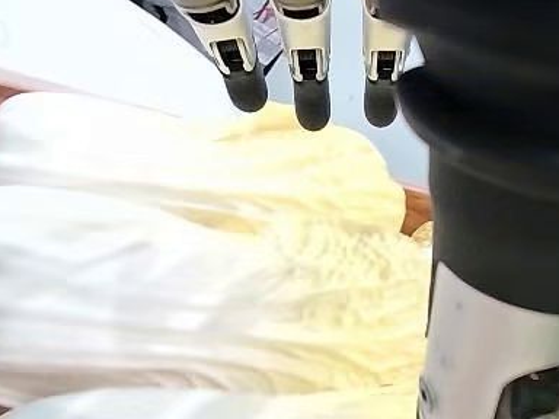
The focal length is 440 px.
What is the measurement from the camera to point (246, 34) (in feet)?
0.526

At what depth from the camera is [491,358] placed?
6.4cm

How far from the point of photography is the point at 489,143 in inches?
1.95

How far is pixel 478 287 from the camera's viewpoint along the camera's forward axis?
0.201ft

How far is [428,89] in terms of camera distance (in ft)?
0.183

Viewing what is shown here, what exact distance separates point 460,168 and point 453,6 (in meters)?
0.019

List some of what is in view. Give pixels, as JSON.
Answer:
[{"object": "cabbages", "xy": [143, 298]}]

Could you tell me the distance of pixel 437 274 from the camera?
0.225 ft

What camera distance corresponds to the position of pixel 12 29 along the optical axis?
0.771 meters

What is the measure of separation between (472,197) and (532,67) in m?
0.018

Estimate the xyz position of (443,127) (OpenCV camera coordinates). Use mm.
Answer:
(21, -11, 54)

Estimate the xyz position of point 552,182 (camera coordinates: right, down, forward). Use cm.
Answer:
(3.2, -0.3, 4.7)

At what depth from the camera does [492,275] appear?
59mm
